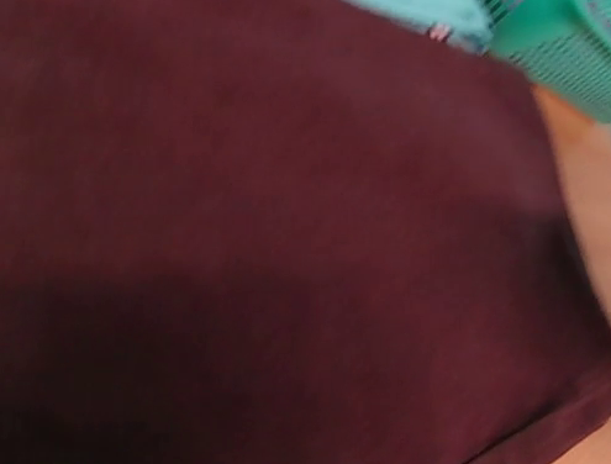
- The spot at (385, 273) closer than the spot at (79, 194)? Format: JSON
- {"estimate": false}
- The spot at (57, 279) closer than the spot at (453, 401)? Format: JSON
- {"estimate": true}
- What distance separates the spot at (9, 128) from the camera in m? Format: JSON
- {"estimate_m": 0.125}
